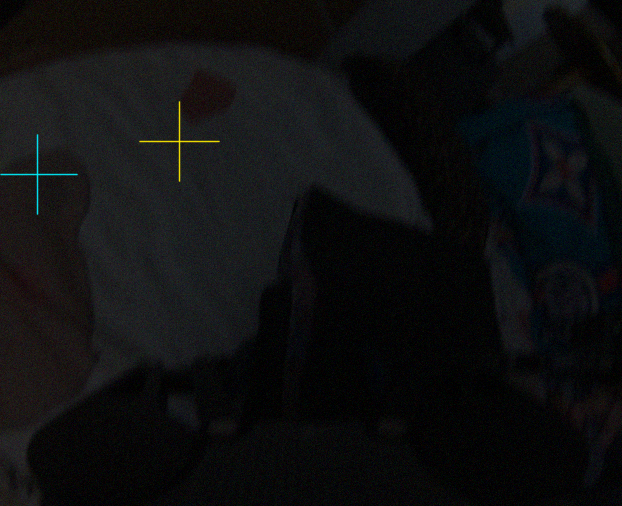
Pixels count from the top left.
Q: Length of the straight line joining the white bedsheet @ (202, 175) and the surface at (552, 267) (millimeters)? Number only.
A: 564
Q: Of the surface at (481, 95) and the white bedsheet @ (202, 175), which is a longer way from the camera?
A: surface at (481, 95)
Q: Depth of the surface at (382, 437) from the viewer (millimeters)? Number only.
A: 55
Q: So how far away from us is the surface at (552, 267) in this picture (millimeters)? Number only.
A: 391
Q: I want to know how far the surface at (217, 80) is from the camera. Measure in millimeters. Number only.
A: 221
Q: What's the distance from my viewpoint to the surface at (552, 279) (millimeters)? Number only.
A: 397
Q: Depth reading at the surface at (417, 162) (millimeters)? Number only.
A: 303
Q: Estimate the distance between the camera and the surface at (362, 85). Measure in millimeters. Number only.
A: 331
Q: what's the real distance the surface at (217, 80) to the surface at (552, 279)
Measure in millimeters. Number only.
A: 600
